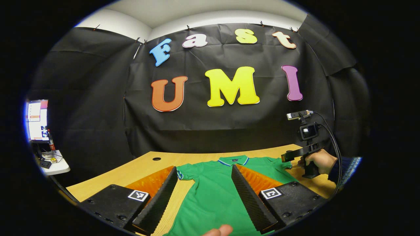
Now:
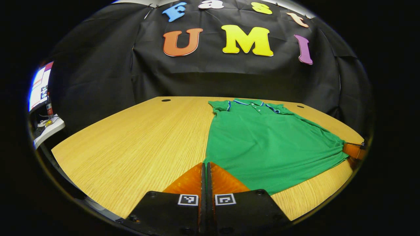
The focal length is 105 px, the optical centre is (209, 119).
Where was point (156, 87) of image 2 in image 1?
[149, 141]
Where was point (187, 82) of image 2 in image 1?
[177, 139]
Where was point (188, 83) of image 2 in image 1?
[178, 141]
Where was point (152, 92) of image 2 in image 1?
[146, 146]
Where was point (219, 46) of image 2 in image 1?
[204, 98]
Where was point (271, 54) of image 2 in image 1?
[258, 100]
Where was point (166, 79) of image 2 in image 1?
[157, 135]
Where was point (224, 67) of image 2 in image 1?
[210, 123]
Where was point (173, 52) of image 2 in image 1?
[161, 107]
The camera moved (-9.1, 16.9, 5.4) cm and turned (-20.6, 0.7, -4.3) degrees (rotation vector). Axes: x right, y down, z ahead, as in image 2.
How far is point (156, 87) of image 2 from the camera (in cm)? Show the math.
In image 1: (149, 141)
Lens distortion: too large to triangulate
Depth ≈ 66.6 cm
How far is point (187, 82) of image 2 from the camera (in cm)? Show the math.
In image 1: (177, 139)
Lens distortion: too large to triangulate
Depth ≈ 64.9 cm
